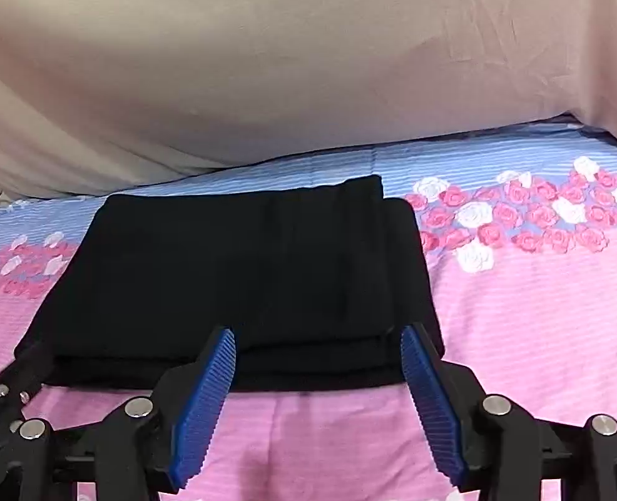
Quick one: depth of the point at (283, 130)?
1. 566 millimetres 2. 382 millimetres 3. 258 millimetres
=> 2
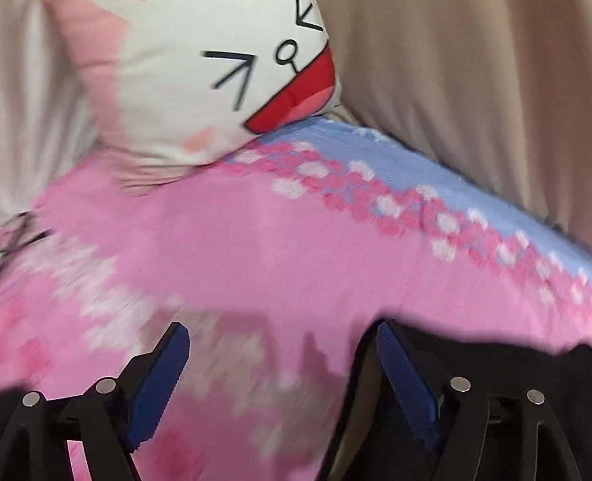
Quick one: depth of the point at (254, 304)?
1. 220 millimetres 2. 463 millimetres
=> 1
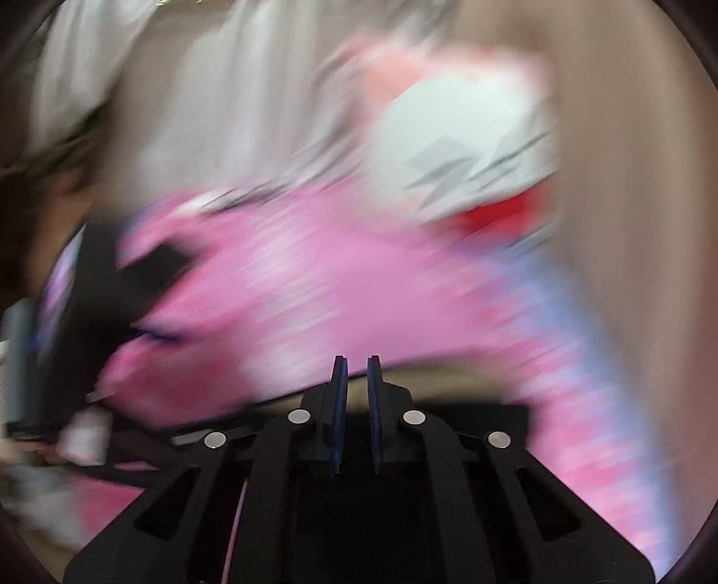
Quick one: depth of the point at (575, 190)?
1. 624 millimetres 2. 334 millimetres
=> 2
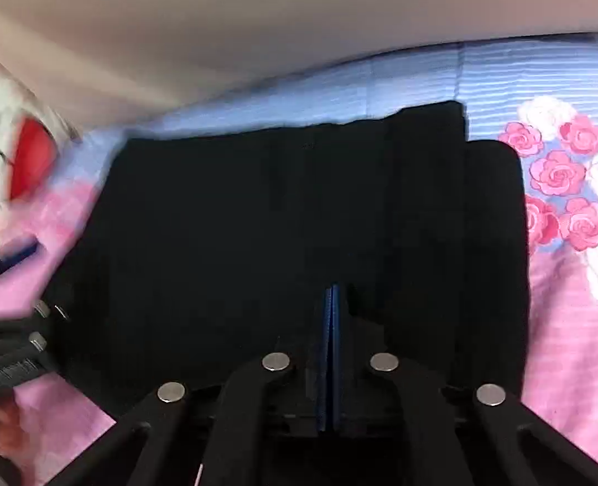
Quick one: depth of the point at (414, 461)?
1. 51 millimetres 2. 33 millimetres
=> 1
